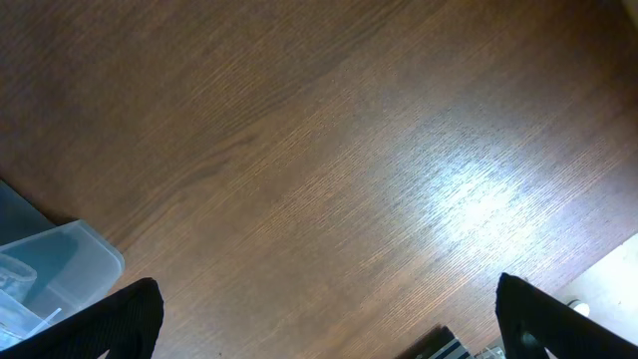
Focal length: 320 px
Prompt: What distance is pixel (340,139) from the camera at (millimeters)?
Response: I'd say 335 mm.

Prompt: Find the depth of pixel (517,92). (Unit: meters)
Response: Roughly 0.341 m.

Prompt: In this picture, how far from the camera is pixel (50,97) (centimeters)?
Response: I'd say 30.6 cm.

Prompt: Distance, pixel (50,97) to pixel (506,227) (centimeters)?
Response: About 49.6 cm apart.

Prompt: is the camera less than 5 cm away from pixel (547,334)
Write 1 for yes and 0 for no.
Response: 0

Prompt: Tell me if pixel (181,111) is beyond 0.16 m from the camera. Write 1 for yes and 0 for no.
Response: 1

